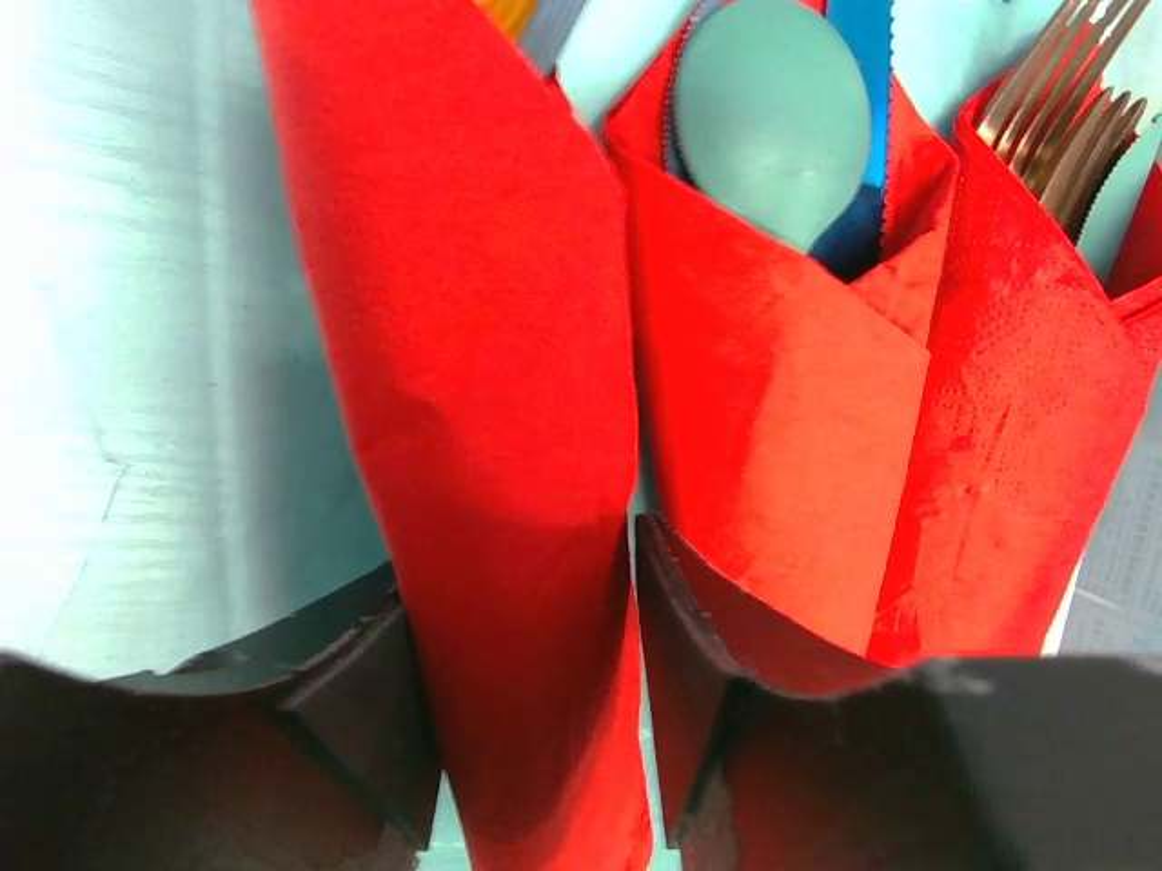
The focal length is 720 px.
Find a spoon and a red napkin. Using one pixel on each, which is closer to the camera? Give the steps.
Spoon: at (772, 113), depth ≈ 12.9 cm
Red napkin: at (462, 216), depth ≈ 8.3 cm
Comparison: 8.3 < 12.9
Closer: red napkin
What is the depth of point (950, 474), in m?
0.16
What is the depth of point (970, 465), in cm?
16.1
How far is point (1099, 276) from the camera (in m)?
0.16
